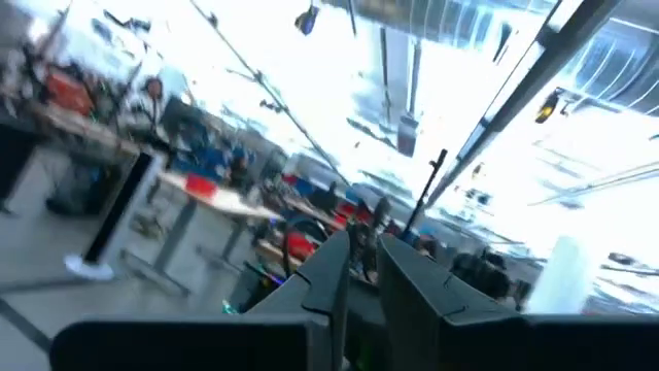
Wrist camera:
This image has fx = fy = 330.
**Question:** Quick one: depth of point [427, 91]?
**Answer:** 2.991 m

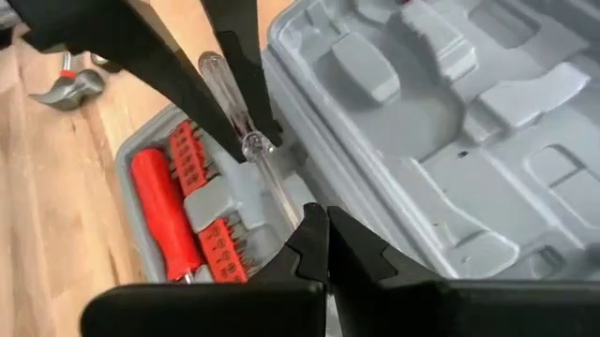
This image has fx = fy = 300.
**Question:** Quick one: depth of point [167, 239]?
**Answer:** 0.168 m

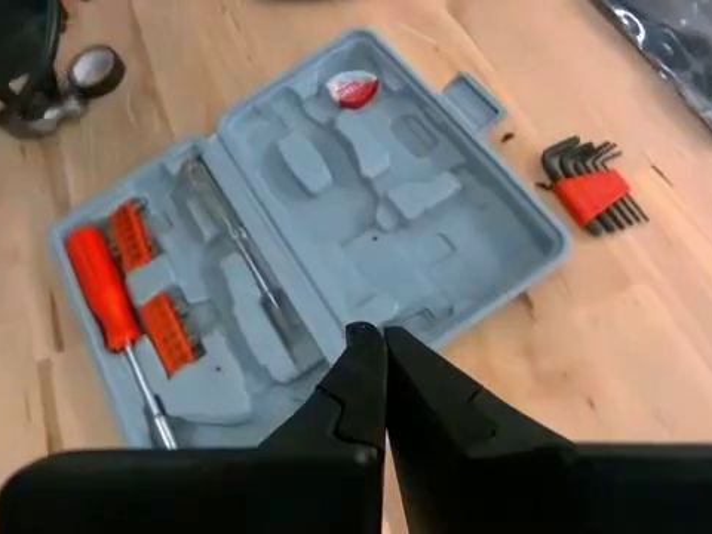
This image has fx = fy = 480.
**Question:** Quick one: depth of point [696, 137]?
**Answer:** 0.282 m

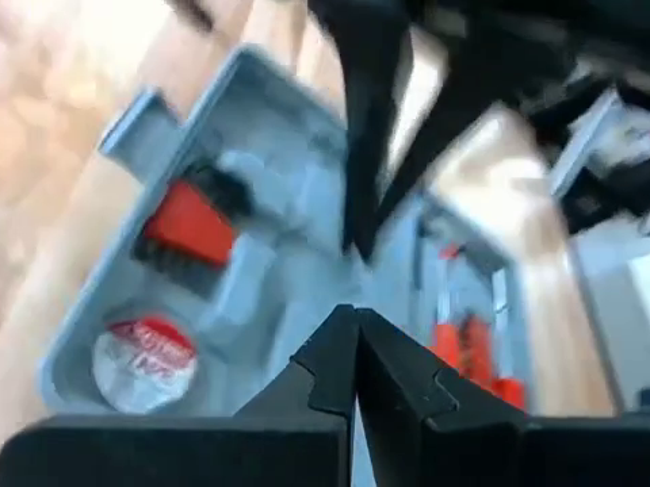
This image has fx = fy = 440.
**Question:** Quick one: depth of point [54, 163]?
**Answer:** 0.165 m

